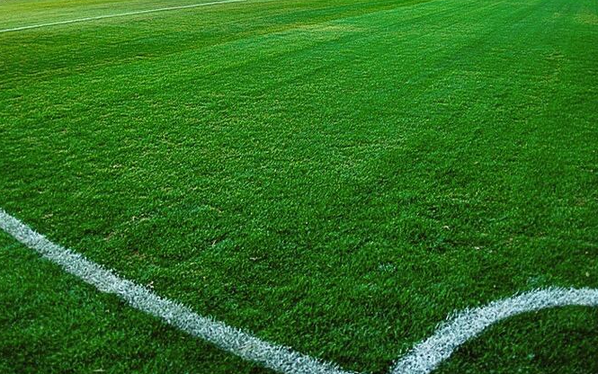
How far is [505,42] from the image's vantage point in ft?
41.3

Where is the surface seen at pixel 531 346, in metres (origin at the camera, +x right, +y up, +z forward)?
(1.04, -0.71, 2.98)

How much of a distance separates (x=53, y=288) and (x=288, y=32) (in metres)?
11.5

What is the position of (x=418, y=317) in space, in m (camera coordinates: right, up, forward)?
(0.58, -0.63, 3.18)

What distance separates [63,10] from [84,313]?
69.8 ft

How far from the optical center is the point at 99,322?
314 centimetres

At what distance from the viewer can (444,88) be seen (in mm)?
8179

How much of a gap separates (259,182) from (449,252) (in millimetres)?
1663

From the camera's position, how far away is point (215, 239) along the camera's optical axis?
13.1 feet

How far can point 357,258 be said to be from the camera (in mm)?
3755

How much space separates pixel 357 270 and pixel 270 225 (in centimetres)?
79

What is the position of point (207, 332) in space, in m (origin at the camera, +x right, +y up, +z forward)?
(-0.44, -0.68, 3.07)

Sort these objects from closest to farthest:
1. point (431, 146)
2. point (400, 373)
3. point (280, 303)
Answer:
1. point (400, 373)
2. point (280, 303)
3. point (431, 146)

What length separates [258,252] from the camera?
382 centimetres

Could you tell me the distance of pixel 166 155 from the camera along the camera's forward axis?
5.64 metres

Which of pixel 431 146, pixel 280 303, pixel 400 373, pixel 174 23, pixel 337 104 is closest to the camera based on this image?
pixel 400 373

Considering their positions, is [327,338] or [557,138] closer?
[327,338]

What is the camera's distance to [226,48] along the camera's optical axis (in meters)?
11.9

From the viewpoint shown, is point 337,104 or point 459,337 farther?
point 337,104

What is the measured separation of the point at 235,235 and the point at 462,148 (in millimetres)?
2598

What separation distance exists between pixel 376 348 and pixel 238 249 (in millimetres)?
1199

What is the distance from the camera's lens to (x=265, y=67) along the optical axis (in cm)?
976

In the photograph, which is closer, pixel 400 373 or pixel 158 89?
pixel 400 373
